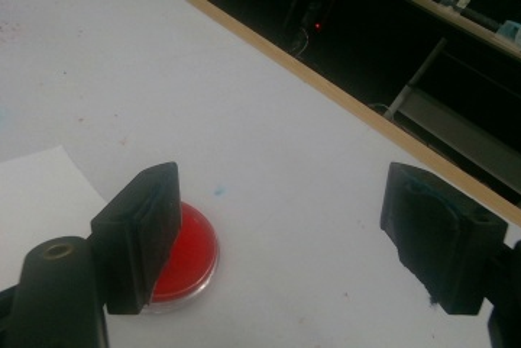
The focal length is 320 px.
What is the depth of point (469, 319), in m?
0.26
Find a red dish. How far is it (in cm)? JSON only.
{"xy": [183, 254], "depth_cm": 20.4}
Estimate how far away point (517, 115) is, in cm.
130.2
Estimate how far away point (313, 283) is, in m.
0.24
